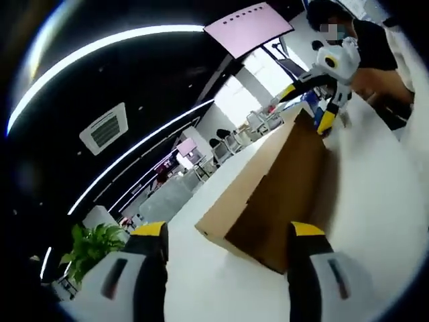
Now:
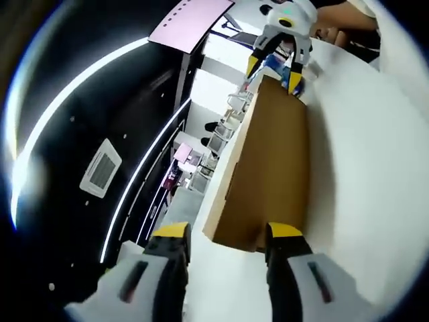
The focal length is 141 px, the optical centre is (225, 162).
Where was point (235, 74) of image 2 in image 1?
[264, 94]
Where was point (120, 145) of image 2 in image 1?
[132, 114]
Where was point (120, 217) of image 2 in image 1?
[104, 181]
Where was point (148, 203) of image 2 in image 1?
[135, 179]
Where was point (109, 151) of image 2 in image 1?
[120, 116]
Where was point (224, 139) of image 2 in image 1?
[230, 150]
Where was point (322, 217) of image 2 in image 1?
hidden
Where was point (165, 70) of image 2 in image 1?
[202, 64]
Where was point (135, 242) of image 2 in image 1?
[107, 210]
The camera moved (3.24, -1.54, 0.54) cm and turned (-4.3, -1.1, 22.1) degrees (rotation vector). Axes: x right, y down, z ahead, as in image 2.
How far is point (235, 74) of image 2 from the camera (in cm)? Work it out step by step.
In image 1: (264, 94)
Lens distortion: too large to triangulate
Depth ≈ 413.0 cm
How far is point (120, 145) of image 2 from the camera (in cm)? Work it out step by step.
In image 1: (132, 114)
Lens distortion: too large to triangulate
Depth ≈ 250.3 cm
